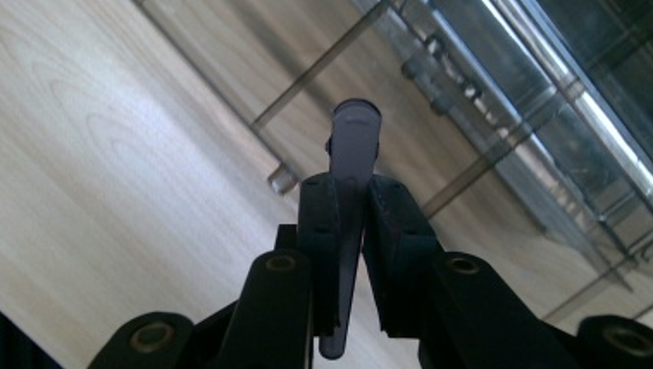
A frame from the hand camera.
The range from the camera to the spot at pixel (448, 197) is 0.228 m.
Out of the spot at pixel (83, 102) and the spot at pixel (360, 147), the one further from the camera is the spot at pixel (83, 102).
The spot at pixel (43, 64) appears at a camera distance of 0.226 m.
